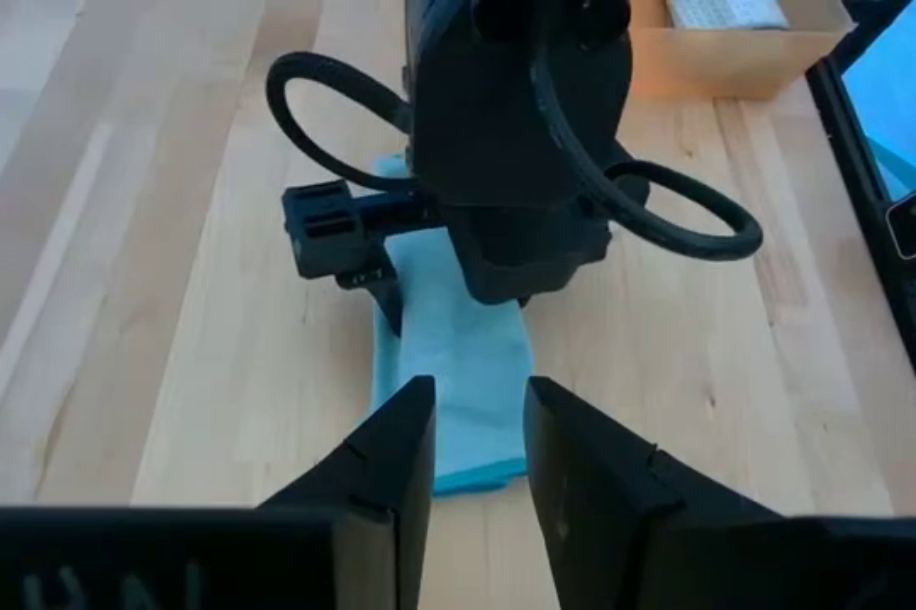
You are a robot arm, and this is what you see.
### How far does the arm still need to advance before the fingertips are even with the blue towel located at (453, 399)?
about 0.163 m

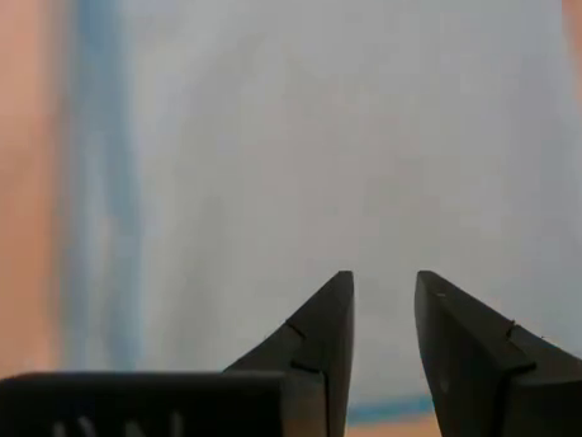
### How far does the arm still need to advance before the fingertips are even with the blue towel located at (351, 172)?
about 0.057 m

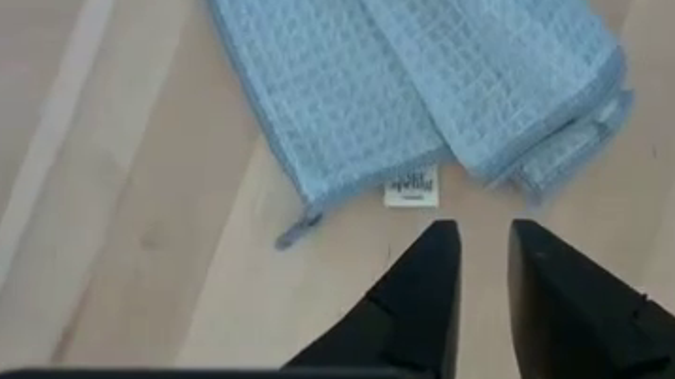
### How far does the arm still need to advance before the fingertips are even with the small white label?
about 0.159 m

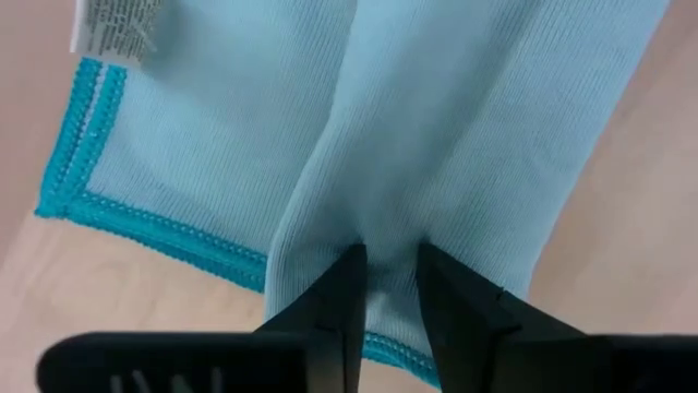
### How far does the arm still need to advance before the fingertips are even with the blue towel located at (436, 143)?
about 0.005 m

